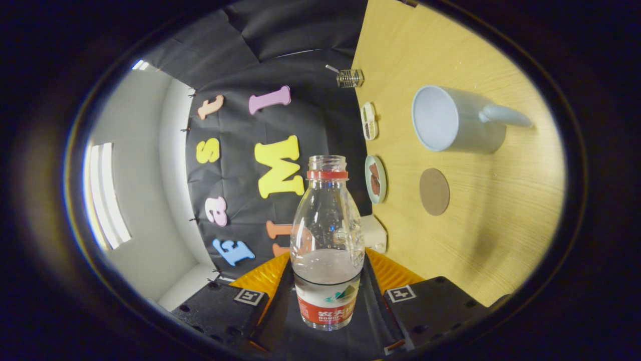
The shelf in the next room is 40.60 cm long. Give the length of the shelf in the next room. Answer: The shelf in the next room is 40.60 cm long.
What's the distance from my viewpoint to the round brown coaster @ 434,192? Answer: 243 millimetres.
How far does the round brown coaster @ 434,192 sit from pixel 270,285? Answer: 285 millimetres.
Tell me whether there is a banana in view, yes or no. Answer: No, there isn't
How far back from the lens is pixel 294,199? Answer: 888 millimetres.
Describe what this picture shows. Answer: A wrist-mounted fisheye camera shows a clear plastic bottle between a gripper's fingers, with colourful foam-like letters on a black cloth to the left and a light blue watering can and a round brown coaster on a wooden surface to the right.
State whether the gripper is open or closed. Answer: Open, around a bottle
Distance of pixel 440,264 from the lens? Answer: 206 millimetres.
